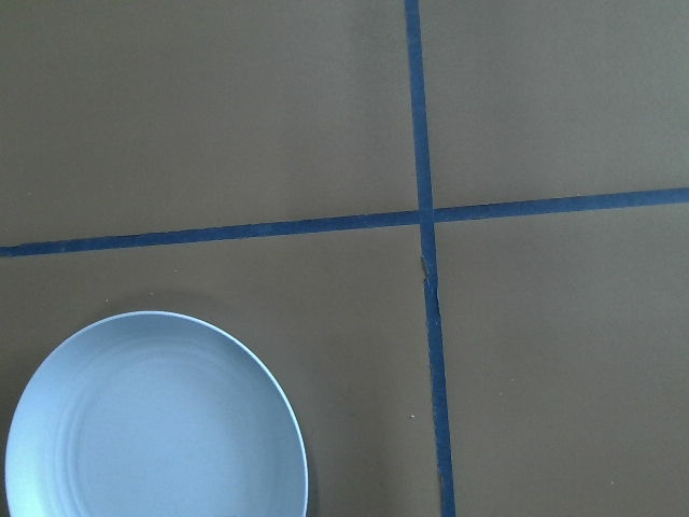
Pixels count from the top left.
Q1. In this picture, how far from the camera is pixel (671,394)?
A1. 33.4 centimeters

Q2. How far does pixel (407,303) lie from the point of view of this shot?
A2. 36.1 centimeters

Q3. What is the distance between the camera and pixel (296,177)?
A3. 37.7 centimeters

Q4. How far into the scene is pixel (281,315), counting from the camera?
A4. 37.4 centimeters

Q5. Straight-line distance, pixel (579,111) to pixel (339,476)?
A5. 31.3 centimeters

Q6. I'd like the distance from the camera to pixel (579,111).
A6. 35.1 centimeters

Q7. Please estimate how far pixel (296,177) lies from pixel (281,315).
A7. 10.5 centimeters

